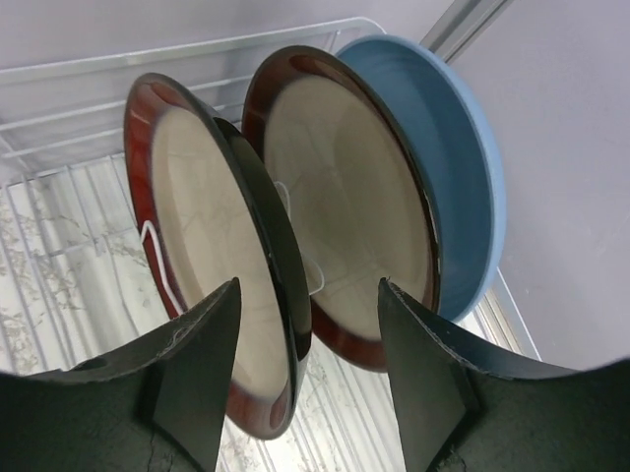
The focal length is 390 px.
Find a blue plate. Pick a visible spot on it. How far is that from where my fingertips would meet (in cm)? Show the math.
Where the fingertips would meet: pixel (308, 290), depth ≈ 14.9 cm
Blue plate: pixel (468, 177), depth ≈ 18.9 cm
Forward = object depth − fingertip depth = 18.9 − 14.9 = 4.0 cm
Right of the fingertips ≈ 7.8 cm
Down from the fingertips ≈ -5.0 cm
Distance = √(forward² + right² + down²) = √(4.0² + 7.8² + (-5.0)²) = 10.1 cm
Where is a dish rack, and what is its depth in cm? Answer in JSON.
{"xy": [59, 128], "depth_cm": 26.0}
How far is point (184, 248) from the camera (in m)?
0.26
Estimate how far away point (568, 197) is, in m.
0.34
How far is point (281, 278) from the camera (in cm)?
13.6
